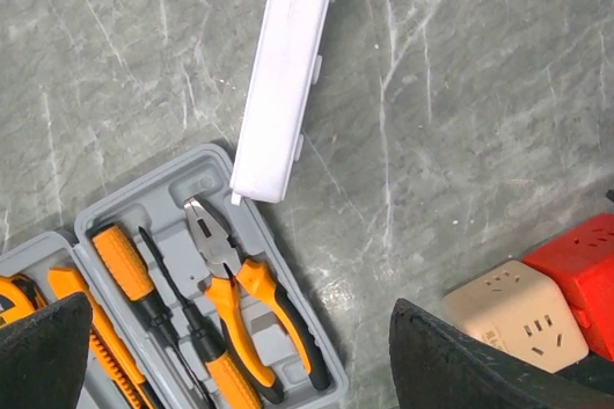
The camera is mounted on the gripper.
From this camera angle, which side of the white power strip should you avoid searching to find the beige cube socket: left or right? left
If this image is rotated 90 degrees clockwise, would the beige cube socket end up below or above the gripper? below
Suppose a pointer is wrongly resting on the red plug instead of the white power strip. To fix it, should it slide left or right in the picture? left
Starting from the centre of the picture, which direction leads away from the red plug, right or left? left
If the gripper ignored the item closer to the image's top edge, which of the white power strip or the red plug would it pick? the red plug
